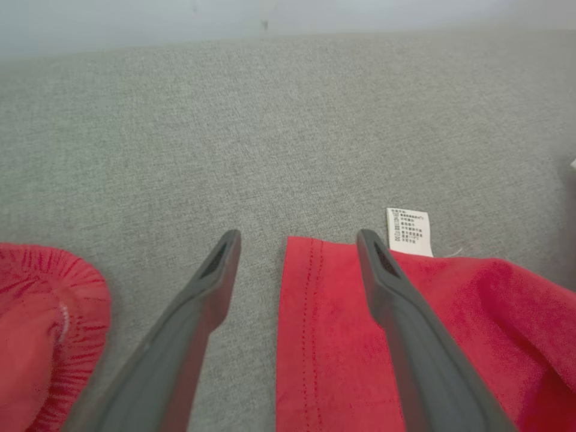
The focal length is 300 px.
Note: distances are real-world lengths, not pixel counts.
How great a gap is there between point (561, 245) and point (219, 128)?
0.214 m

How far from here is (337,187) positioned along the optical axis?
16.1 centimetres

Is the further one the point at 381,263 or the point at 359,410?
the point at 359,410

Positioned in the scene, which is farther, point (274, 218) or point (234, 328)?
point (274, 218)

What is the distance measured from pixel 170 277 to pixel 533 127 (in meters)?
0.260

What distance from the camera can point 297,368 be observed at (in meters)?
0.124

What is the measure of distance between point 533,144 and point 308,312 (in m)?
0.197

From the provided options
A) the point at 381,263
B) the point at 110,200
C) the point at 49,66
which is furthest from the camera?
the point at 49,66

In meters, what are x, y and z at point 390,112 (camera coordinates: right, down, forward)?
(0.068, -0.069, 0.191)

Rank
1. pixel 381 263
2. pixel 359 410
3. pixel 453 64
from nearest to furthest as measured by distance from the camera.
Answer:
1. pixel 381 263
2. pixel 359 410
3. pixel 453 64

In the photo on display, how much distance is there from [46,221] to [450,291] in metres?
0.199

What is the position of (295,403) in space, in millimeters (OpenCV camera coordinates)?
(3, 76, 119)

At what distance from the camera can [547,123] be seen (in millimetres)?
207

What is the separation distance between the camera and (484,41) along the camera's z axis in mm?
250

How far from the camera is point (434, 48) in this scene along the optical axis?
23.4 cm

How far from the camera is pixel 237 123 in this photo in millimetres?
174

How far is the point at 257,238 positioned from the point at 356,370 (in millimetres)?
73

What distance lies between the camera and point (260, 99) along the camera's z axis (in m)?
0.185

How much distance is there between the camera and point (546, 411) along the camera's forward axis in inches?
4.94

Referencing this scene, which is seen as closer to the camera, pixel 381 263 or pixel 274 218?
pixel 381 263

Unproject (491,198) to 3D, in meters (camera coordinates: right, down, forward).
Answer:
(0.122, -0.011, 0.171)

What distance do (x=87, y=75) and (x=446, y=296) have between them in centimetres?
25.1

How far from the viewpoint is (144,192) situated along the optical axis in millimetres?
149
